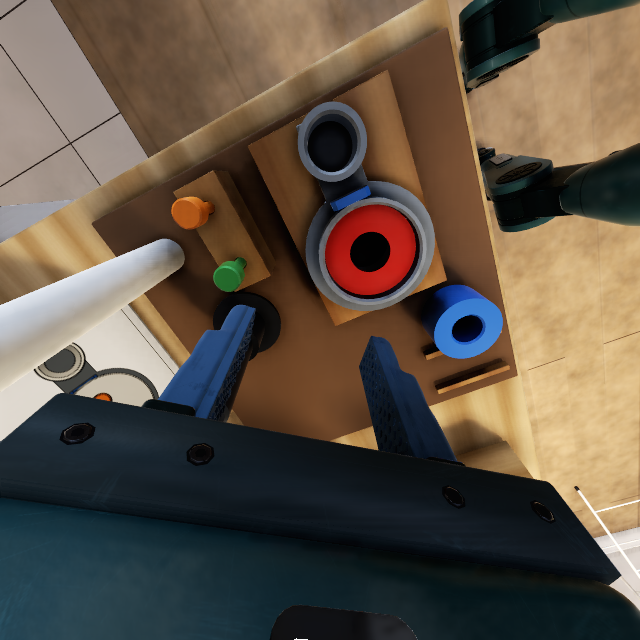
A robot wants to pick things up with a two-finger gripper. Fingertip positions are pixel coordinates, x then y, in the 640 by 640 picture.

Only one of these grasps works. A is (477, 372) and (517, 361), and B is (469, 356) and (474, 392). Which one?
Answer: B

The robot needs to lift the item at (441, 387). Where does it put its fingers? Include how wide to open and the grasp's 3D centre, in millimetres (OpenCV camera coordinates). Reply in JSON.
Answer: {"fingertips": [[467, 364], [473, 386]], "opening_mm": 28, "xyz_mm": [148, 55, 296]}

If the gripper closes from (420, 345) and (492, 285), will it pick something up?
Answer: Yes

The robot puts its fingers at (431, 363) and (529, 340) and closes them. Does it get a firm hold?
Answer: No

